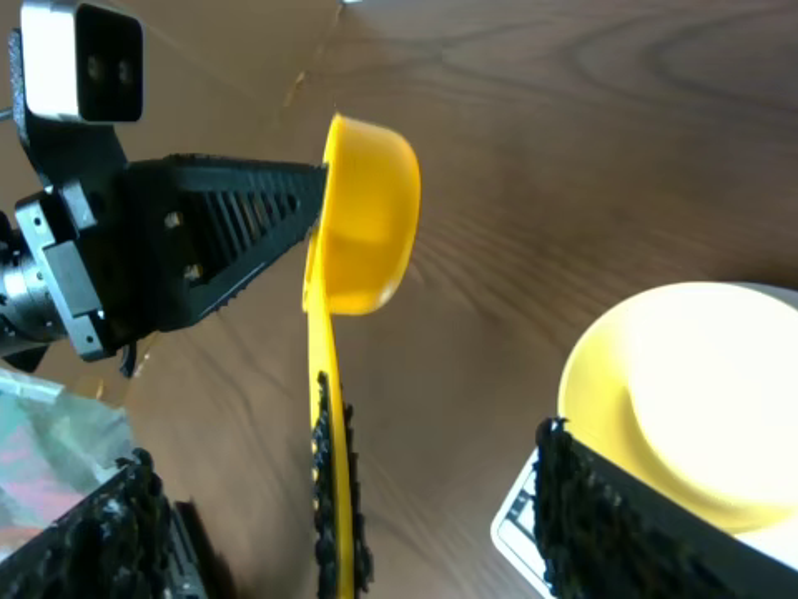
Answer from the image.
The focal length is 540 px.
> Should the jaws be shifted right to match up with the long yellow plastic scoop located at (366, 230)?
yes
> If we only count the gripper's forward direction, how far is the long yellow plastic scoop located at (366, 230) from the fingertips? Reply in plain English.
Looking down the gripper's axis, the fingertips are behind the long yellow plastic scoop located at (366, 230) by 8.3 cm.
